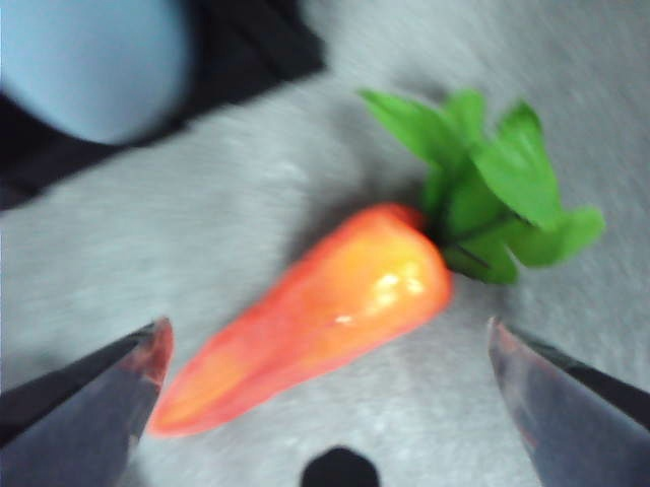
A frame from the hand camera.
to get to the carrot at column 376, row 278, which way does the gripper go and how far on each axis
I need it in cm.
You'd move 1.3 centimeters right, 1.4 centimeters up and 0.5 centimeters forward.
